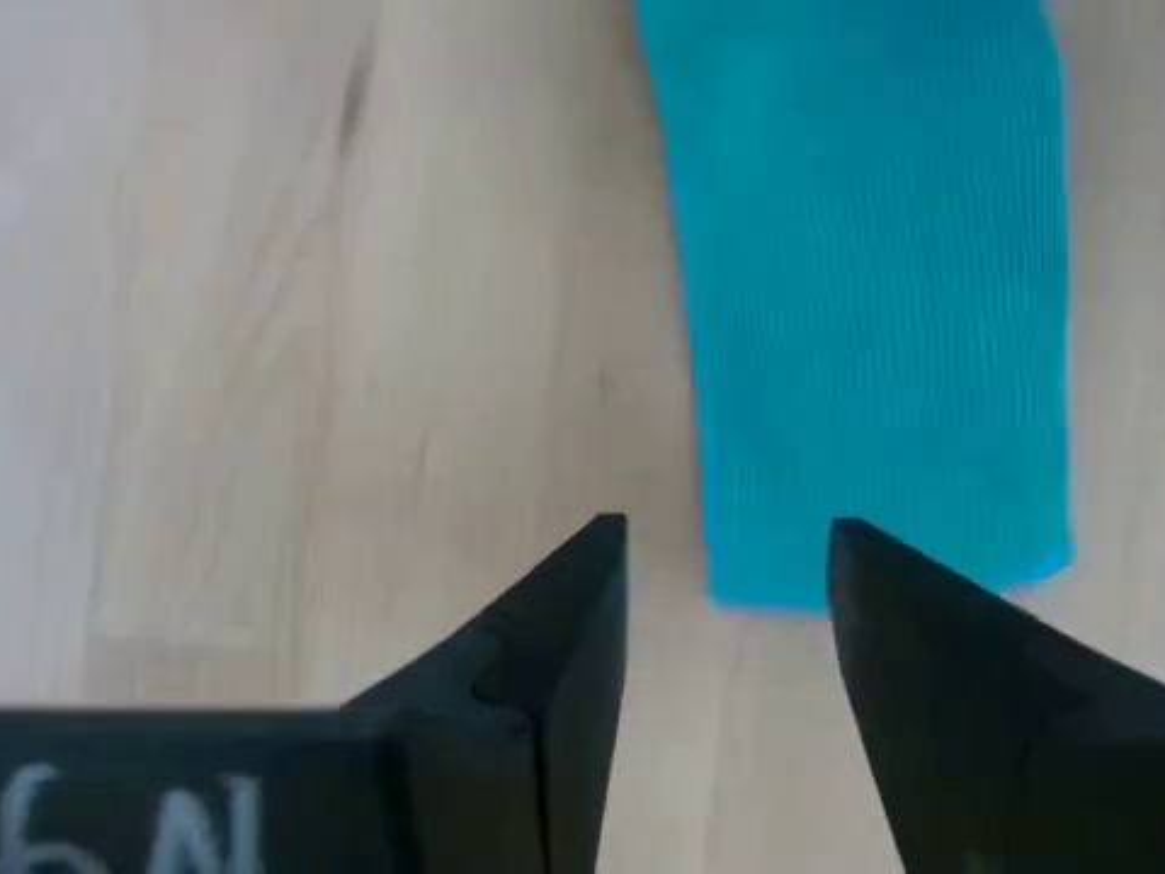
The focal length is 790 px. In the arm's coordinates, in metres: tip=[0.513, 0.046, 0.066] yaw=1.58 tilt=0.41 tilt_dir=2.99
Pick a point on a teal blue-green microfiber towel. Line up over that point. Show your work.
Teal blue-green microfiber towel: at (862, 122)
Going straight down, the gripper lands at: (674, 530)
Error right in the picture ≈ 0.043 m
Error up in the picture ≈ 0.097 m
Picture right, in the arm's axes = (cos(yaw), sin(yaw)) = (cos(1.58), sin(1.58)) = (-0.009, 1.000)
Picture up, in the arm's axes = (-sin(yaw), cos(yaw)) = (-1.000, -0.009)
Move = error right * picture right + error up * picture up = 0.043 * (-0.009, 1.000) + 0.097 * (-1.000, -0.009) = (-0.097, 0.042) m
Goal = tip + move = (0.513, 0.046) + (-0.097, 0.042) = (0.416, 0.088) m
Length of the move = sqrt((-0.097)^2 + 0.042^2) = 0.106 m
Lined up already (within 0.02 m)? 0.106 >= 0.02, so no
